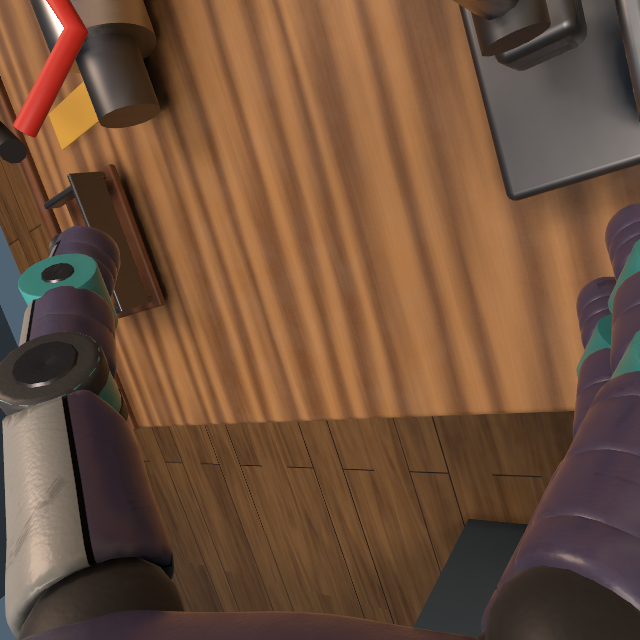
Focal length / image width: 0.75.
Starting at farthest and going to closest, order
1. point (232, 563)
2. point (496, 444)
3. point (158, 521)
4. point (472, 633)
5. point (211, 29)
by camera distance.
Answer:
point (232, 563) > point (496, 444) > point (472, 633) > point (211, 29) > point (158, 521)

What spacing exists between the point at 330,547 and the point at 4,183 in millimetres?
2240

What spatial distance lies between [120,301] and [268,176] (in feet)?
0.93

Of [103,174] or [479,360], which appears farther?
[103,174]

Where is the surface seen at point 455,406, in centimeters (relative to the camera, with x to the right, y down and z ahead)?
(15.2, 9.7, 54.8)

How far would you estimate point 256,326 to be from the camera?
0.69 m

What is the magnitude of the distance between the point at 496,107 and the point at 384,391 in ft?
1.09

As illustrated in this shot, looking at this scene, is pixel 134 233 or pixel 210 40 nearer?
pixel 210 40

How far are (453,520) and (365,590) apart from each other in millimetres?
556

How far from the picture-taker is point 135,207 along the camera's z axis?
2.468 ft

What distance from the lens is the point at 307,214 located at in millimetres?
581

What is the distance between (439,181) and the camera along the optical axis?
1.583 feet

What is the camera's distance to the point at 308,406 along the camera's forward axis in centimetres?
67.6

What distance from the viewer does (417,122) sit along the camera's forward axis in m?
0.48

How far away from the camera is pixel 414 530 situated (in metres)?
1.59

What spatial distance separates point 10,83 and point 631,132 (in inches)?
36.79

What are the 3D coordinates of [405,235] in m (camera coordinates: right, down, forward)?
(0.091, -0.090, 0.520)

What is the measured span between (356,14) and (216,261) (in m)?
0.35

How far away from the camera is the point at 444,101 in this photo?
1.501ft

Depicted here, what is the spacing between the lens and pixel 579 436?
0.06 m

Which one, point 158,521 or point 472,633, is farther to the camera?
point 472,633

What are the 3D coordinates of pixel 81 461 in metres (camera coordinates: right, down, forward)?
(-0.032, 0.019, 0.066)

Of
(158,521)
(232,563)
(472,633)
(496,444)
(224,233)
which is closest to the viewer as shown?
(158,521)
